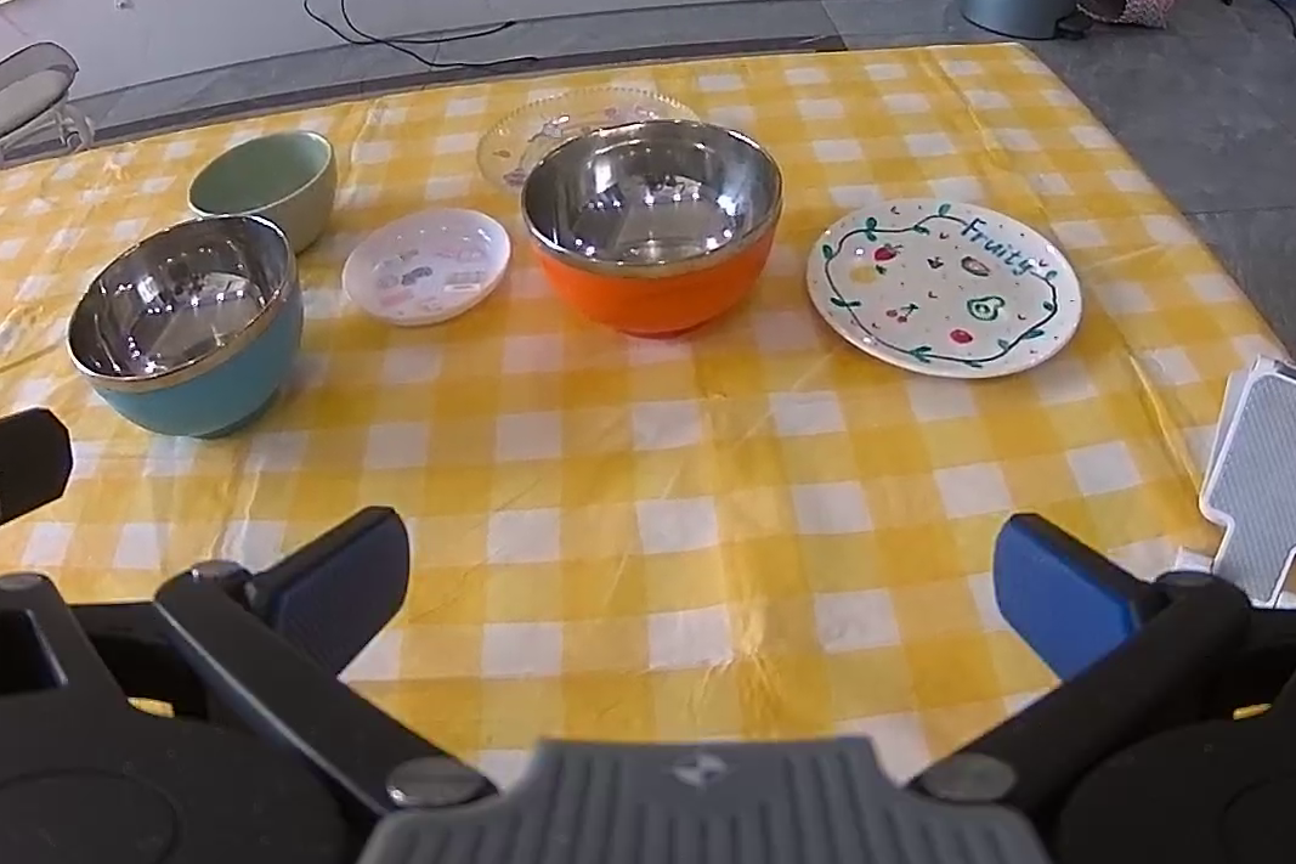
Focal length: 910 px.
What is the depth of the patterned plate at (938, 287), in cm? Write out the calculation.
True size ≈ 14.5 cm
Edges: (808, 269), (1079, 309)
Size in pixels = √((1079 − 808)² + (309 − 269)²) = 274 px
Distance = focal length × true size / size in pixels = 910 × 14.5 / 274 = 48.2 cm
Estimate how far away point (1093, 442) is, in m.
0.388
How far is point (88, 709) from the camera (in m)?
0.056
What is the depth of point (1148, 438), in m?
0.388
